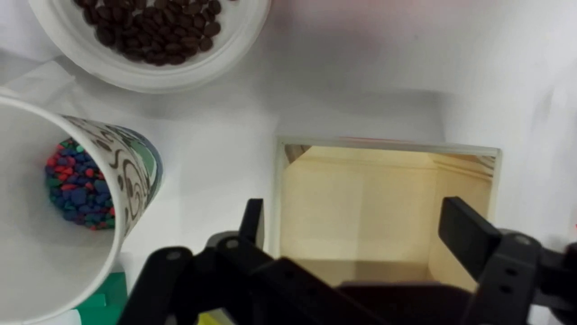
Point column 492, row 117 lies at roughly 24.6 cm from the camera.
Measured from the camera, point column 438, row 92 is 24.0 cm away.
Out of point column 456, row 225 and point column 134, row 268, the one further from the camera is point column 134, row 268.
The real-world distance between point column 413, row 284 and point column 134, row 268 is approximately 21.4 cm.
Along the camera's viewing axis, point column 413, row 284 is 9.7 cm out.
The estimated depth of point column 138, row 64 from the camera is 21.5 cm.
Looking through the camera, point column 306, row 27 is about 22.7 cm away.
Taking depth into account, point column 456, row 225 and point column 138, row 64 are 20.7 cm apart.
